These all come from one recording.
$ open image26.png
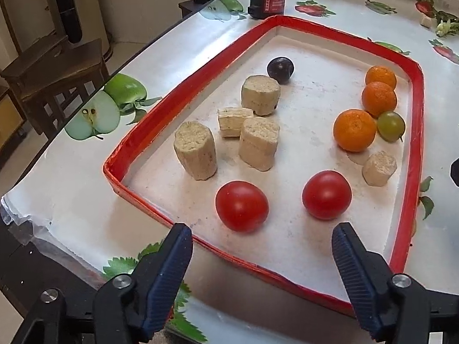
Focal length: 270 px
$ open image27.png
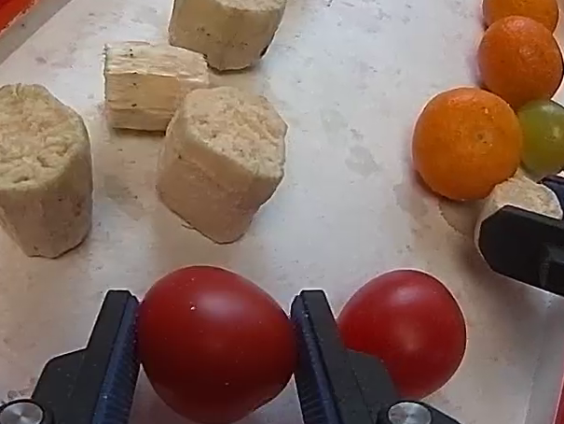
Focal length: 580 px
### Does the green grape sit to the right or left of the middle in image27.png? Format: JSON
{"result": "right"}

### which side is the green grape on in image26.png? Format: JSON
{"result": "right"}

